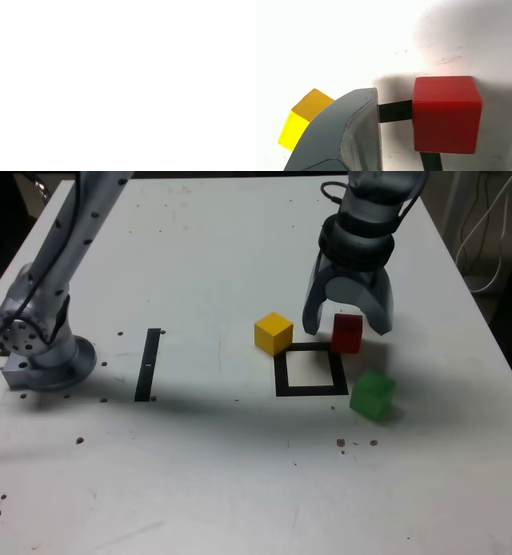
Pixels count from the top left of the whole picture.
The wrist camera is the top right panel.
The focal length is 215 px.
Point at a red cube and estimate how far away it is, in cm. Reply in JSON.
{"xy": [446, 114], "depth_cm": 12.6}
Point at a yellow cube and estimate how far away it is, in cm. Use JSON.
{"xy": [302, 120], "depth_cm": 15.9}
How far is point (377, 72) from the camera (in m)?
0.169
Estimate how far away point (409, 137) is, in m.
0.194
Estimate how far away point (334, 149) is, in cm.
7.9
